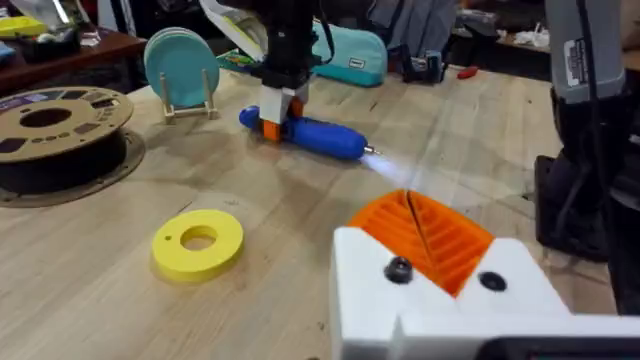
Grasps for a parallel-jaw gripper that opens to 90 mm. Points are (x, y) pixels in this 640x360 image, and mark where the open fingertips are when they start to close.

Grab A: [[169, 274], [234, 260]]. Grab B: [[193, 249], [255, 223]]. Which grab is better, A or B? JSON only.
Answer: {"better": "B", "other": "too_narrow"}

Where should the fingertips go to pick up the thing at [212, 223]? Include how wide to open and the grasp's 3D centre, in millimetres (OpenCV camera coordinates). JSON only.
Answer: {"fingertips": [[201, 246], [252, 233]], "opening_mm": 53, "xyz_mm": [-95, 59, 385]}

